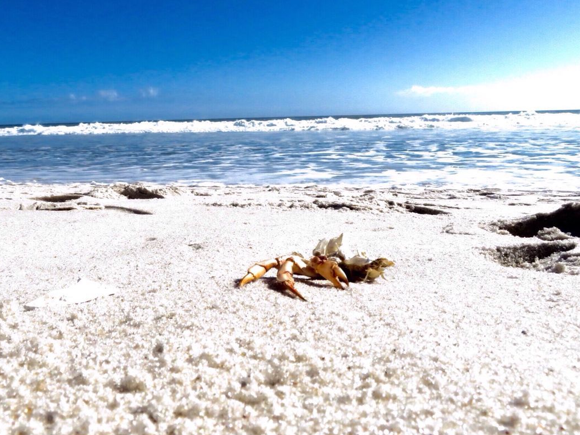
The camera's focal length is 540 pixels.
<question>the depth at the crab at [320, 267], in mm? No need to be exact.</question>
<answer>217</answer>
